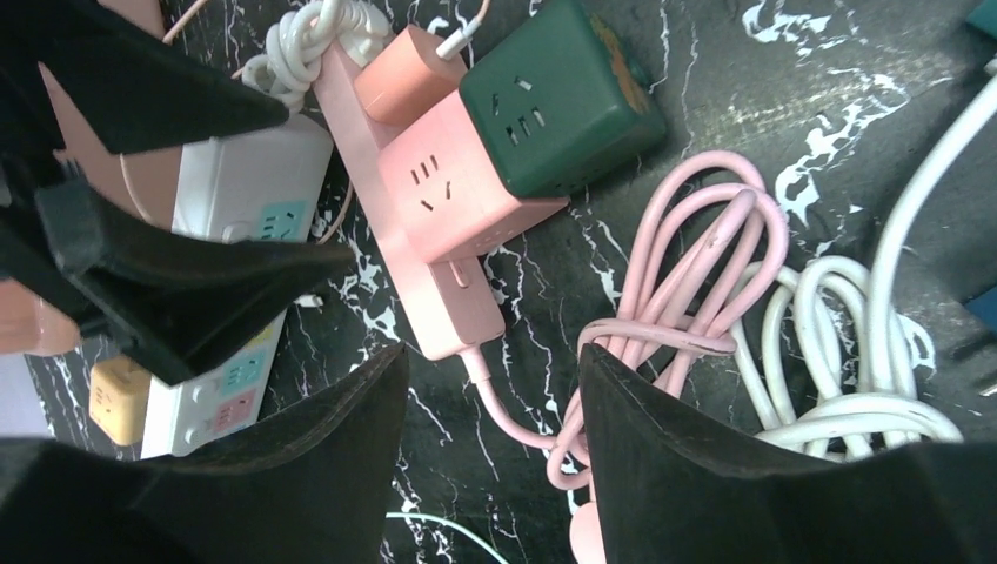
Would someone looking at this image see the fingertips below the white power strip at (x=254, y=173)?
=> Yes.
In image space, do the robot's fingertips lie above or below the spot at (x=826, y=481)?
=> The robot's fingertips appear above the spot at (x=826, y=481) in the shot.
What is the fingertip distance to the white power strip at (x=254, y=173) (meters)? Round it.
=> Around 0.20 meters to the white power strip at (x=254, y=173).
